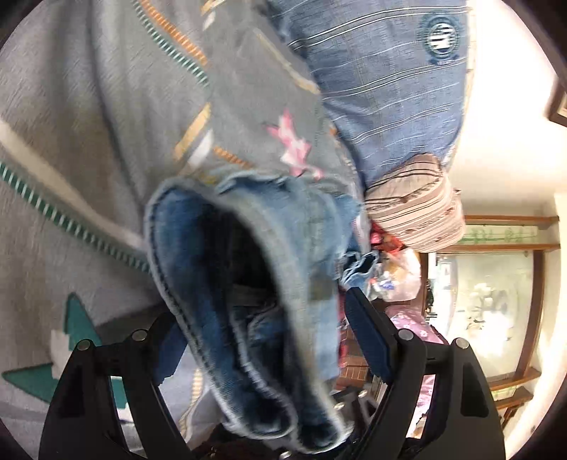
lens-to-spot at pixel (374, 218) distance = 755 millimeters.
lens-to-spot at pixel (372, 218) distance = 767 millimeters.
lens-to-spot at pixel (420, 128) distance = 492 millimeters.
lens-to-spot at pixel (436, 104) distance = 408 millimeters.
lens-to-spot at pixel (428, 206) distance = 627 millimeters.
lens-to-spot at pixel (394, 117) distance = 459 millimeters.
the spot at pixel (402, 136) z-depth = 521 millimeters.
